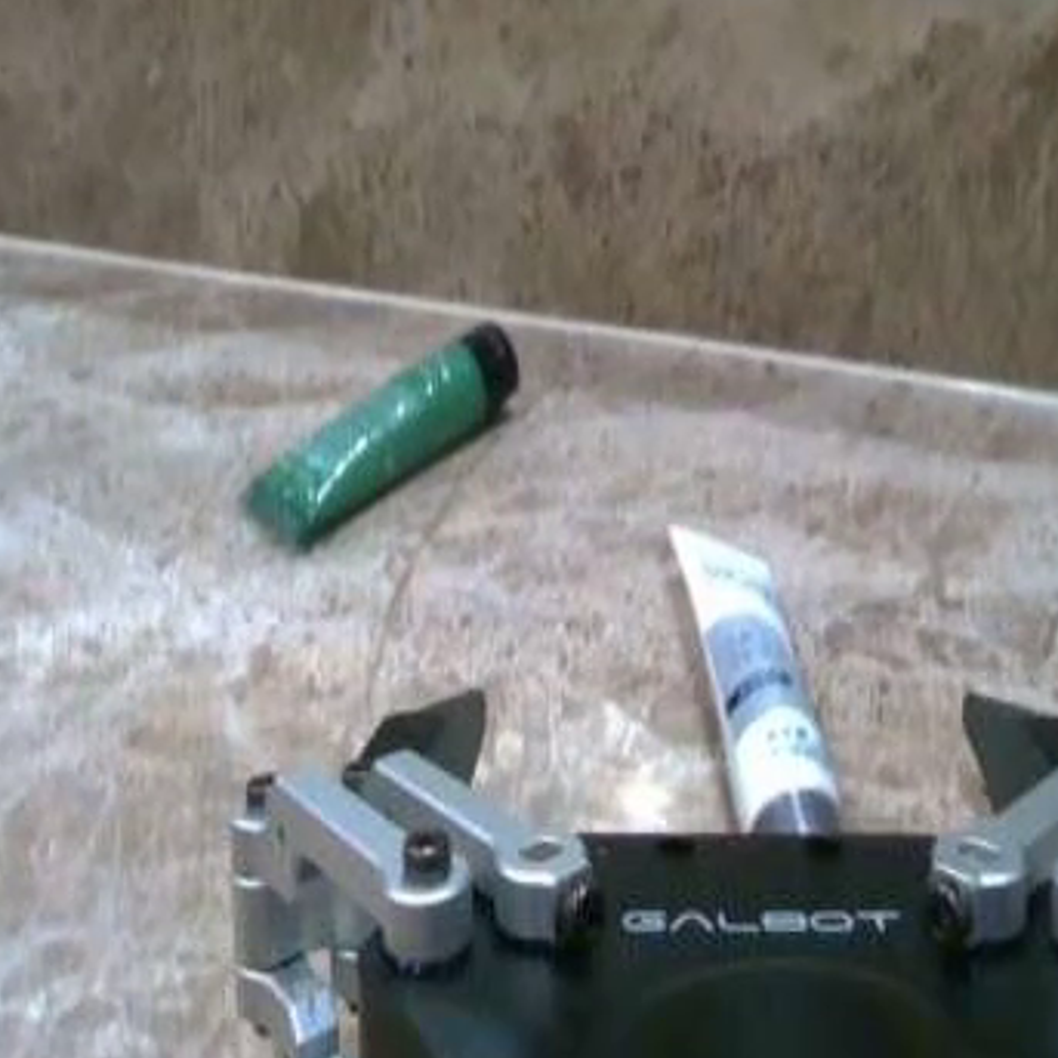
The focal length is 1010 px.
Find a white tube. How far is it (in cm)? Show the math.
Location: (738, 636)
Opposite edges: (709, 688), (799, 667)
Span in pixels = √((799 − 709)² + (688 − 667)²) = 92 px
True span ≈ 2.2 cm
Distance = focal length × true span ÷ span in pixels = 1010 × 2.2 ÷ 92 = 24.2 cm
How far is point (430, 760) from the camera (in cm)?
16.8
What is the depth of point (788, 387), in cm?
39.7
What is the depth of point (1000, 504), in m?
0.336
